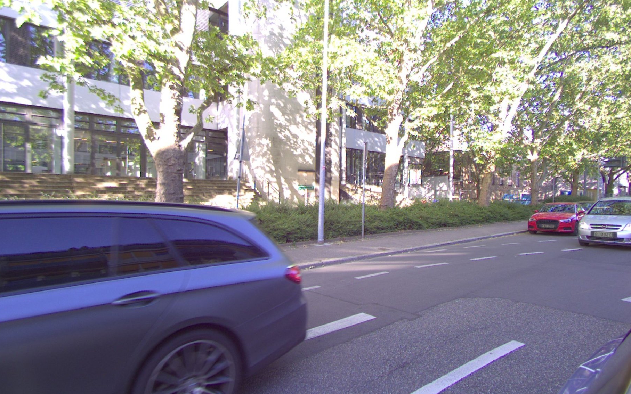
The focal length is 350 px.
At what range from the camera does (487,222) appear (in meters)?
18.3

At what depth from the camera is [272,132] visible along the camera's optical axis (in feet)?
62.8

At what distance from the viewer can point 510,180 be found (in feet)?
193

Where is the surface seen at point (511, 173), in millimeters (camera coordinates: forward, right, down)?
(49347, 28003, -3225)

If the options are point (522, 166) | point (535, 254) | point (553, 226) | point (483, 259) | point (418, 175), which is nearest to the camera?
point (483, 259)

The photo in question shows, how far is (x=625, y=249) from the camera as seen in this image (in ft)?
33.9

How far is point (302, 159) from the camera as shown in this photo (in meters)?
20.4

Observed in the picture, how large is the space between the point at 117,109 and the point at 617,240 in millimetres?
15895

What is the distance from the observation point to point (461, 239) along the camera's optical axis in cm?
1246

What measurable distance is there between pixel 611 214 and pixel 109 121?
1031 inches

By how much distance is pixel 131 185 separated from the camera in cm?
1465

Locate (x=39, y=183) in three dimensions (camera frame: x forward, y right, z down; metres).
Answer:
(12.68, -10.17, -0.49)

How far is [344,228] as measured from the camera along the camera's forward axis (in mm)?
11638

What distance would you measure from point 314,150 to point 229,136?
5.17m

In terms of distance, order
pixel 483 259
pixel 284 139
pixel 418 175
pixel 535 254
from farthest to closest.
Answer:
pixel 418 175
pixel 284 139
pixel 535 254
pixel 483 259

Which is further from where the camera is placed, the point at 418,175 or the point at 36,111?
the point at 418,175

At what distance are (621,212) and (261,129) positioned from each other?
51.1ft

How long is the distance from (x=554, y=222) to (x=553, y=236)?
4.47 ft

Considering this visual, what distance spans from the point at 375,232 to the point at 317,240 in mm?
2859

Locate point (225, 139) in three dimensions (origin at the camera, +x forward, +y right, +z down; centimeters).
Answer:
(2266, -590, -362)

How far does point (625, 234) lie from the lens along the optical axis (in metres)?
10.4

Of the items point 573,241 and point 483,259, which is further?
point 573,241

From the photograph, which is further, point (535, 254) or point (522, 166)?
point (522, 166)
